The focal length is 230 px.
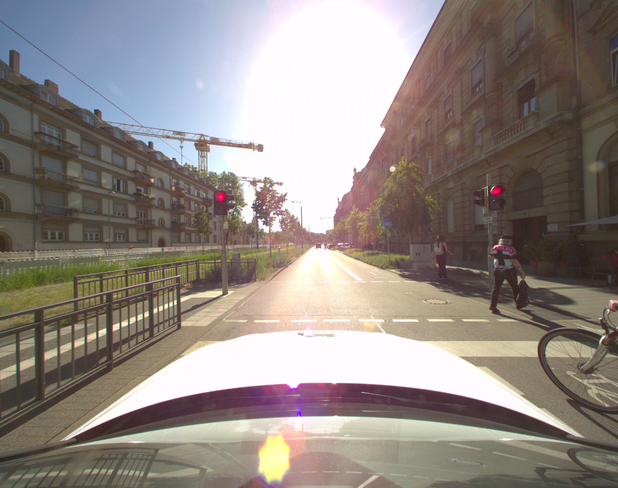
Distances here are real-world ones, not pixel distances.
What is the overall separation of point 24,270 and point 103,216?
66.0ft

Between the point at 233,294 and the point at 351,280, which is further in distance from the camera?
the point at 351,280

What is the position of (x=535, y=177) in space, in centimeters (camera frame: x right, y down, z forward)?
(1094, -318, 1139)

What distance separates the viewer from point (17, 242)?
1933 cm

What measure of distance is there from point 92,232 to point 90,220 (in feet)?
4.53

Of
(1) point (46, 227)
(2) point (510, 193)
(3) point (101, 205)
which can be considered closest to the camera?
(2) point (510, 193)

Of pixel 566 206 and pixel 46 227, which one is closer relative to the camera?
pixel 566 206

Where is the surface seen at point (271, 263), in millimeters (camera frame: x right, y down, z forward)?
(-2553, 1249, 14277)

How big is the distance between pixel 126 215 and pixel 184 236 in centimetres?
1325

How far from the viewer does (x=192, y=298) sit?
6642 millimetres

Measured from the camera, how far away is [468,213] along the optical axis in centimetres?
1606

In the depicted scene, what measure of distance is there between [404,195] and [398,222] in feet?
5.98

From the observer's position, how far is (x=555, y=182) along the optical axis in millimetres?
9964

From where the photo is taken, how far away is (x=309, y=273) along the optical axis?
12.1 m

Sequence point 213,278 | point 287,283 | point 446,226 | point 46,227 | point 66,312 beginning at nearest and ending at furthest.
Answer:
point 66,312, point 287,283, point 213,278, point 446,226, point 46,227

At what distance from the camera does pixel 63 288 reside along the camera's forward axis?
363 inches

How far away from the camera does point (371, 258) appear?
18.9m

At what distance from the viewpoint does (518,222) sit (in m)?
12.7

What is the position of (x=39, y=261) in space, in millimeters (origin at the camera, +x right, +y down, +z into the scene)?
(-13773, 925, 11653)

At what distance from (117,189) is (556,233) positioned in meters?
43.3

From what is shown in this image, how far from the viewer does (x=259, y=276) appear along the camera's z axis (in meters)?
10.5

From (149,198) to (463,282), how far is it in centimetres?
3984
